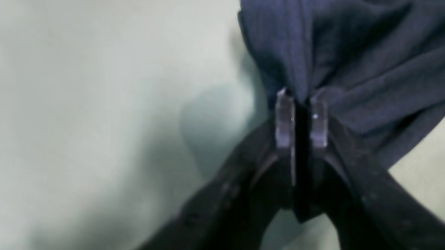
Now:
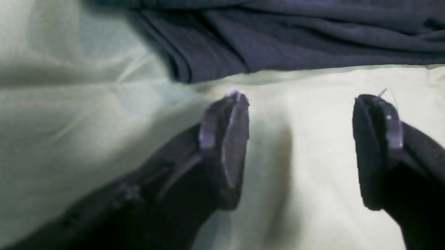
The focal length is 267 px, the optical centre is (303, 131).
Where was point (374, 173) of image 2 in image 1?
on the gripper
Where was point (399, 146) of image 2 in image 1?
on the gripper
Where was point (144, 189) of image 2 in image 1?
on the gripper
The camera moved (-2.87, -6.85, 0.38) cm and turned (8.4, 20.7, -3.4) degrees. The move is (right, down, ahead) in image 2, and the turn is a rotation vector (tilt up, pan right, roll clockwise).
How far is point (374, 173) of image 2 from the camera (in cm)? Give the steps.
In image 1: it moves with the camera, so can't triangulate
Depth by eye ~ 8.3 cm
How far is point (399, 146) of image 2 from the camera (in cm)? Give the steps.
In image 1: it moves with the camera, so can't triangulate
Depth by eye ~ 7.6 cm
